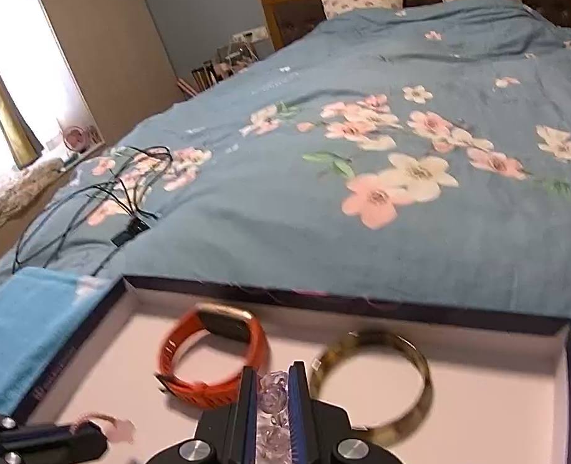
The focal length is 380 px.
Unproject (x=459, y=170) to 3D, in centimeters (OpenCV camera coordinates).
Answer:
(21.4, -8.1, 43.7)

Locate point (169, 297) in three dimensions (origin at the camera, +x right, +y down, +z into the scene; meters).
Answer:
(-0.082, 0.046, 0.260)

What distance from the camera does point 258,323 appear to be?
0.21m

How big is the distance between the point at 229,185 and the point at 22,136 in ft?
7.31

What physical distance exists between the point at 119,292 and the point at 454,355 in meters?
0.23

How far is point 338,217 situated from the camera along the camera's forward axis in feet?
1.34

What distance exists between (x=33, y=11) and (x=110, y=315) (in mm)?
2564

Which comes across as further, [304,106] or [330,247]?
[304,106]

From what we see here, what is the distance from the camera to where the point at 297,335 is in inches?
8.48

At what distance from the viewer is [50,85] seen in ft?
6.95

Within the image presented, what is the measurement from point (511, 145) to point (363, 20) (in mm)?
1339

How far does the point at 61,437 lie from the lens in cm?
13.5

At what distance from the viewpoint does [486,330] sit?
16.3cm

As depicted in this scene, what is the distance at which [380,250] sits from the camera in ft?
1.20

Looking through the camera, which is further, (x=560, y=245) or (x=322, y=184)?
(x=322, y=184)

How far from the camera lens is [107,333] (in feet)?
0.84

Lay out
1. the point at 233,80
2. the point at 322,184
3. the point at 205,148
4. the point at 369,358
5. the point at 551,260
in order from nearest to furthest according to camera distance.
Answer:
the point at 369,358, the point at 551,260, the point at 322,184, the point at 205,148, the point at 233,80

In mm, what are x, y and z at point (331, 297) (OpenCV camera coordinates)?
(25, 34, 200)

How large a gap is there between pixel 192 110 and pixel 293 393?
121.5 cm

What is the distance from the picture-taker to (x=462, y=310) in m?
0.17

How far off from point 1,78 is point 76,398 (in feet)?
8.33

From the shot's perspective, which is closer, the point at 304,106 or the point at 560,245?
the point at 560,245

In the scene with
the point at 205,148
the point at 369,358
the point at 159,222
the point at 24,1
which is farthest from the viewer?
the point at 24,1
